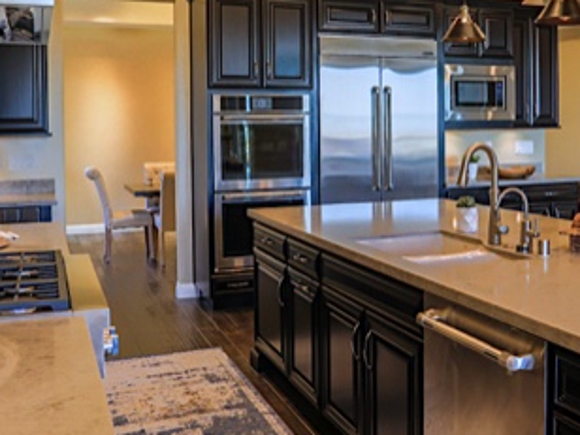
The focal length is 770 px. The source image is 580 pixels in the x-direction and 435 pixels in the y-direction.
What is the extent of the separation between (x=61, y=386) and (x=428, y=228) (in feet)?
7.34

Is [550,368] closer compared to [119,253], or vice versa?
[550,368]

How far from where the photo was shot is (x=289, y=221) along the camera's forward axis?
3775mm

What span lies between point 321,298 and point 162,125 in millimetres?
7815

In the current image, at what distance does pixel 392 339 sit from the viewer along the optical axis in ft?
8.63

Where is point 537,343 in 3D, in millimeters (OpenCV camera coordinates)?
(597, 299, 1856)

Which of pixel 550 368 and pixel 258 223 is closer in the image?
pixel 550 368

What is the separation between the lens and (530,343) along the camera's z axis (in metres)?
1.88

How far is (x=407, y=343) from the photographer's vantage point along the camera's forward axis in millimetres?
2527

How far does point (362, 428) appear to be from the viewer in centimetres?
295

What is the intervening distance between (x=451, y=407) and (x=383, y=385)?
0.49m

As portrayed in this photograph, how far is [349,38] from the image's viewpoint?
578 centimetres

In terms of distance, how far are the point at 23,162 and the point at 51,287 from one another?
3512mm

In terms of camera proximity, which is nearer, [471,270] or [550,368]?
[550,368]

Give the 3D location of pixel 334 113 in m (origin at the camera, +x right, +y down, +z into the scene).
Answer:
(0.34, -0.79, 5.80)

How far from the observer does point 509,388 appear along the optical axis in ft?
6.51

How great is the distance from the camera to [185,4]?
5.96 metres

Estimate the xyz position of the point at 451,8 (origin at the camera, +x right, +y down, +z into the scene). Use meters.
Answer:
(1.32, -1.71, 6.08)

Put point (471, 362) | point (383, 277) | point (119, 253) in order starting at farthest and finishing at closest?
point (119, 253) > point (383, 277) > point (471, 362)

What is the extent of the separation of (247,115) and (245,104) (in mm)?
88

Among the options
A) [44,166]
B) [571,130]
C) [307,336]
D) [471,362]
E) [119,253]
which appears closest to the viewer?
[471,362]

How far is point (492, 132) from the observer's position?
6.45 meters

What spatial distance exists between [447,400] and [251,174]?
352 centimetres
